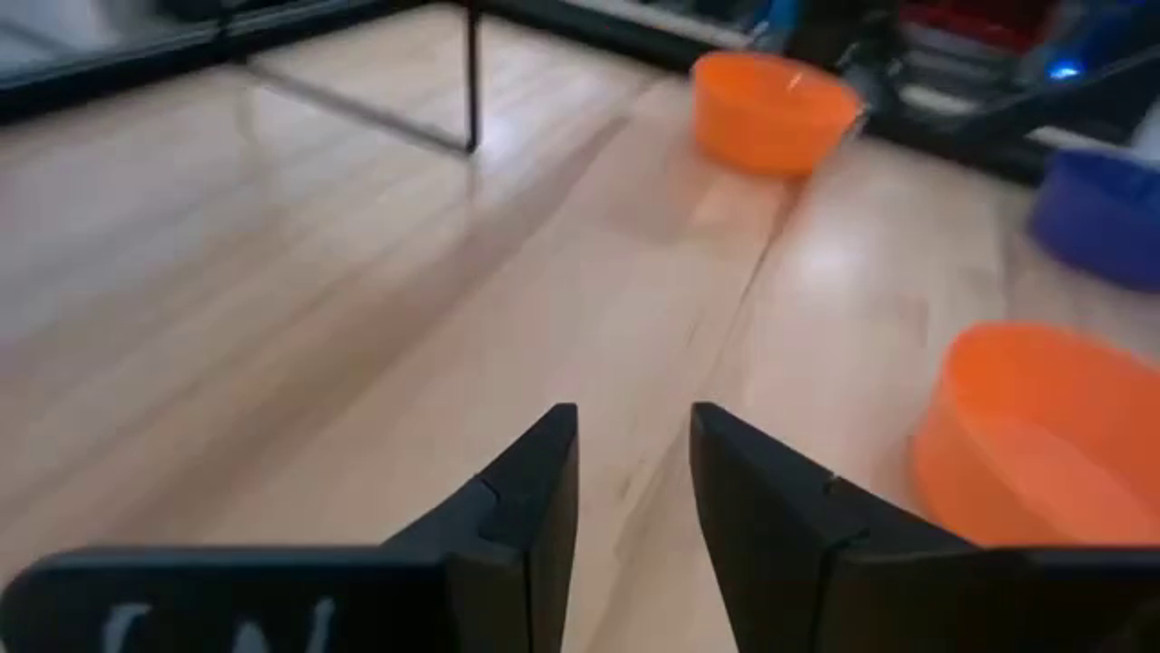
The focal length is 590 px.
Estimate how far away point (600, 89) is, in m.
0.480
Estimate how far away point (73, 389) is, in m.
0.205
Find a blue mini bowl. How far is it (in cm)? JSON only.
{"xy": [1097, 207], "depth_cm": 35.2}
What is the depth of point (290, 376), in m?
0.223
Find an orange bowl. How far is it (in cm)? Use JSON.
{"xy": [780, 135], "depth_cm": 38.0}
